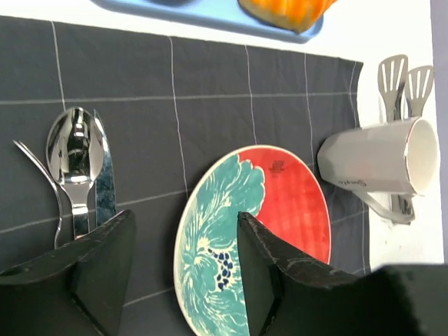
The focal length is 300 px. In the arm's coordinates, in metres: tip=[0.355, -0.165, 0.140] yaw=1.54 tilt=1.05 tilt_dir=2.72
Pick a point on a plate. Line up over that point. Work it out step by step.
Plate: pixel (217, 227)
Spot straight below the gripper: (109, 210)
Offset right in the image ≈ 0.106 m
Offset up in the image ≈ -0.019 m
Image right, in the arm's axes = (cos(yaw), sin(yaw)) = (cos(1.54), sin(1.54)) = (0.031, 1.000)
Image up, in the arm's axes = (-sin(yaw), cos(yaw)) = (-1.000, 0.031)
Move = offset right × image right + offset up × image up = 0.106 × (0.031, 1.000) + (-0.019) × (-1.000, 0.031) = (0.022, 0.105) m
Target = tip + move = (0.355, -0.165) + (0.022, 0.105) = (0.377, -0.060) m
Distance to move = √(0.022² + 0.105²) = 0.107 m
Already lined up (within 0.02 m)? 0.107 ≥ 0.02, so no
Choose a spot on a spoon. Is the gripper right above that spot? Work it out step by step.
Spoon: pixel (74, 161)
Spot straight below the gripper: (109, 210)
Offset right in the image ≈ -0.033 m
Offset up in the image ≈ 0.035 m
Image right, in the arm's axes = (cos(yaw), sin(yaw)) = (cos(1.54), sin(1.54)) = (0.031, 1.000)
Image up, in the arm's axes = (-sin(yaw), cos(yaw)) = (-1.000, 0.031)
Move = offset right × image right + offset up × image up = -0.033 × (0.031, 1.000) + 0.035 × (-1.000, 0.031) = (-0.036, -0.032) m
Target = tip + move = (0.355, -0.165) + (-0.036, -0.032) = (0.319, -0.197) m
Distance to move = √((-0.036)² + (-0.032)²) = 0.048 m
Lined up (within 0.02 m)? 0.048 ≥ 0.02, so no
